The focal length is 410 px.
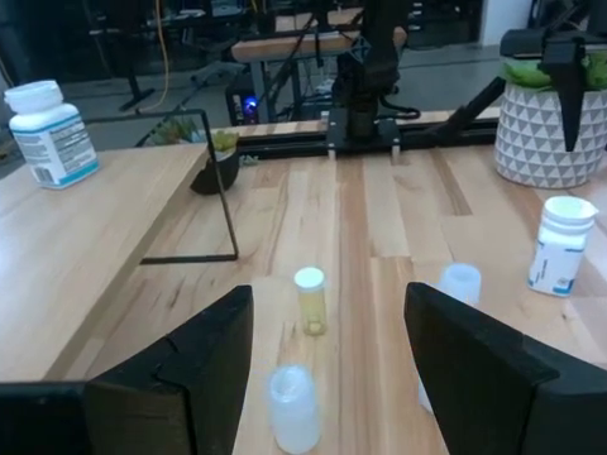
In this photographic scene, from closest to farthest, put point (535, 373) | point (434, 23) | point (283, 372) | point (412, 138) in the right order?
point (535, 373)
point (283, 372)
point (412, 138)
point (434, 23)

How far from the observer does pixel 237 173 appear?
663 mm

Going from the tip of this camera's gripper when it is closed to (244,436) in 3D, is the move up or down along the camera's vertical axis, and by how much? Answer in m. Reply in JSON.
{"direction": "down", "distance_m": 0.135}

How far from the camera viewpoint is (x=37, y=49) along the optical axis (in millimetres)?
4433

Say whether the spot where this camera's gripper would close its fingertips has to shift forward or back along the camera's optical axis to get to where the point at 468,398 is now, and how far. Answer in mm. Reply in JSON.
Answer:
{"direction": "back", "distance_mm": 34}

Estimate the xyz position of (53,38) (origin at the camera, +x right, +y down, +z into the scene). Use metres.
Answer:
(-2.744, -2.075, 4.394)

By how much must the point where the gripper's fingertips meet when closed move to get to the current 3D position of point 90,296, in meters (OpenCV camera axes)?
(-0.125, 0.018, 0.113)

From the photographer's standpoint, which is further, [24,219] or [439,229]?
[439,229]

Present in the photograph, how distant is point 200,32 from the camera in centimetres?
450.6

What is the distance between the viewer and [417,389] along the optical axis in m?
0.321

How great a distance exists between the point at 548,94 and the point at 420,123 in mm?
268

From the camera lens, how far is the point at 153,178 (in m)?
0.349

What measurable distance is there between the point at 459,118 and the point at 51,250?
64.1 cm

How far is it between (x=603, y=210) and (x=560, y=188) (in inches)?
2.48

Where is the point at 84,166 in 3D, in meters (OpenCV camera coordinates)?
(-0.199, -0.055, 0.363)

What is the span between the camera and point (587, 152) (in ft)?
1.732

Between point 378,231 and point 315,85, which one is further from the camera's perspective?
point 315,85

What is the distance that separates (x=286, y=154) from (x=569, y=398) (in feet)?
2.320

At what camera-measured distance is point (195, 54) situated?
460.9 centimetres

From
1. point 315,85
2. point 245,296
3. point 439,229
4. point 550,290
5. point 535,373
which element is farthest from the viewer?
point 315,85

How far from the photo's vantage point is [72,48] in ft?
14.663

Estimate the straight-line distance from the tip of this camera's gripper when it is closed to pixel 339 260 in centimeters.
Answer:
36.2

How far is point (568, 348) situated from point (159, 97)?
472.2 cm

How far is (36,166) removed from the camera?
34.6cm

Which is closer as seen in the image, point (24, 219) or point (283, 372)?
point (283, 372)

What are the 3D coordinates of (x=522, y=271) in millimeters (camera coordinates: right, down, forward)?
(225, 45, 425)

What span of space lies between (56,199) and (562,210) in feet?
1.426
